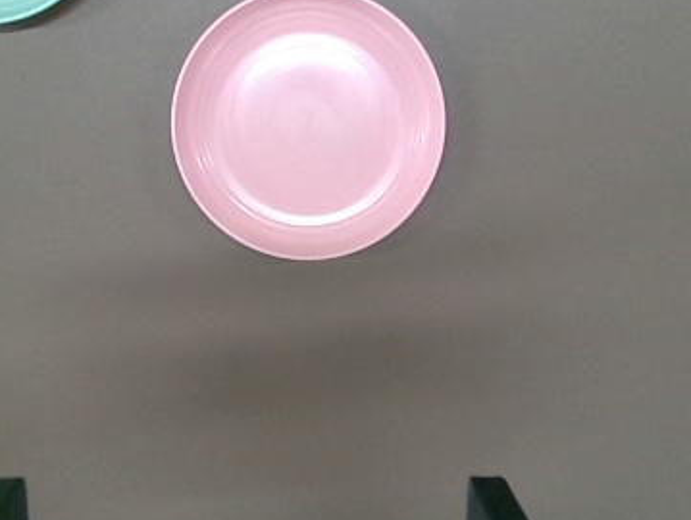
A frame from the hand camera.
distance from pixel <258, 472> to pixel <459, 162> (metres)	0.297
distance from pixel <459, 141> to pixel <366, 503> (metres)	0.303
distance from pixel <66, 457> to pixel <68, 345> (metres)	0.096
range to pixel <66, 457> (metres)	0.608
pixel <459, 162> camera range (metres)	0.570
pixel <68, 345> z distance from camera (metres)	0.587
depth to pixel <366, 503> (metres)	0.627
